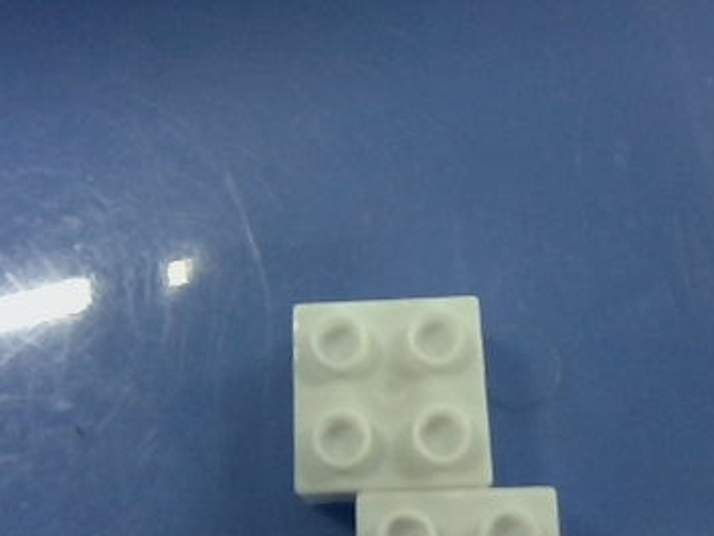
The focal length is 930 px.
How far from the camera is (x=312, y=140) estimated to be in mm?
192

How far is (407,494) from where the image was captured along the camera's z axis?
0.145 metres

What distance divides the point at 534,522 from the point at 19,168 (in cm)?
12.4

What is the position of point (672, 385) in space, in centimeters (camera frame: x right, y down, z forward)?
(5.9, 2.2, 17.2)

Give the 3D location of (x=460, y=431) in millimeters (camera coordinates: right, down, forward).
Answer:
(17, 26, 150)

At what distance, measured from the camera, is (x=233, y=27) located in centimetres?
20.2

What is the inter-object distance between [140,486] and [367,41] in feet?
0.333

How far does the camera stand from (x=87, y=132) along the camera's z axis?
0.641 feet

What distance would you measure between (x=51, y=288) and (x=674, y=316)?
12.0cm

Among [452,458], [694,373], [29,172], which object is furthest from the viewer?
[29,172]

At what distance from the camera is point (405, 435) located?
0.495 feet

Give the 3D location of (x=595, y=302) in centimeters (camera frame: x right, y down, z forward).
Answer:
(4.6, 0.7, 17.8)

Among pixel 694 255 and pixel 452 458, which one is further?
pixel 694 255

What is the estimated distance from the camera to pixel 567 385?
173mm

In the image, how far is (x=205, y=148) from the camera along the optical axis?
0.193 m

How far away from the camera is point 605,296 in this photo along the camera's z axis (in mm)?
178

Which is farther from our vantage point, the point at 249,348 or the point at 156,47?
the point at 156,47

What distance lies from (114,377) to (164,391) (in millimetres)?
10

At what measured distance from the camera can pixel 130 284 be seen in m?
0.184

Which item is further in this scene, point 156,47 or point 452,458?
point 156,47

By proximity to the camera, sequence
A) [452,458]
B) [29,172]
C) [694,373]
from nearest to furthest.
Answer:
[452,458] < [694,373] < [29,172]
